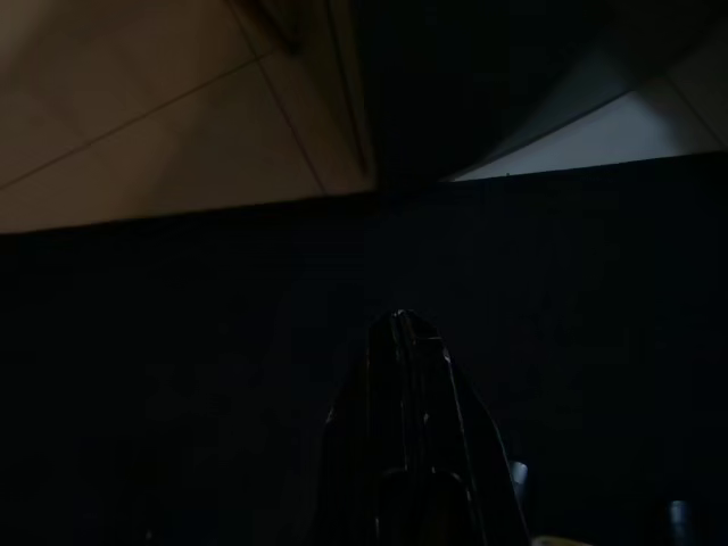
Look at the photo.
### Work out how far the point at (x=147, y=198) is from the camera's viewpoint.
34.5 inches, roughly.

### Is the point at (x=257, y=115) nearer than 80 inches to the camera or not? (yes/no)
Yes

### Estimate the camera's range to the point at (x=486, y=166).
Estimated at 30.1 inches.

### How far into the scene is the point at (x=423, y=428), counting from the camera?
Close to 2.9 inches.

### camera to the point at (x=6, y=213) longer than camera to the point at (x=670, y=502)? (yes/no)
Yes

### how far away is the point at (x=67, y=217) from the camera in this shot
The camera is 35.3 inches from the point at (x=67, y=217).

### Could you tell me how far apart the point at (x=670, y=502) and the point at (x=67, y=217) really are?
It's about 43.4 inches.

